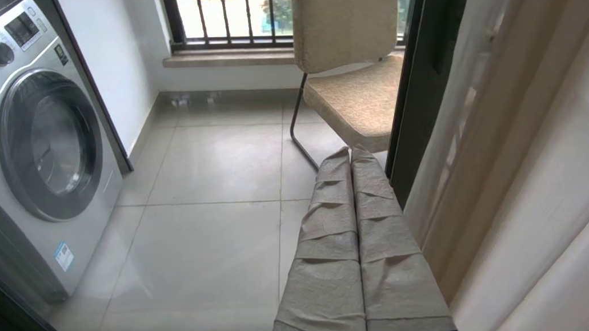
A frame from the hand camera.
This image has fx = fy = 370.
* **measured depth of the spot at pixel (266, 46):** 7 feet
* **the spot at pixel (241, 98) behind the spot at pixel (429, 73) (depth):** 6 feet
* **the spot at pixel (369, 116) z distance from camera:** 5 feet
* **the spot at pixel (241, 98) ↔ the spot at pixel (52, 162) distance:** 4 feet
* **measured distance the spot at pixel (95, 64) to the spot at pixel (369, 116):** 4 feet
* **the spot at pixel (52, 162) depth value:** 4 feet
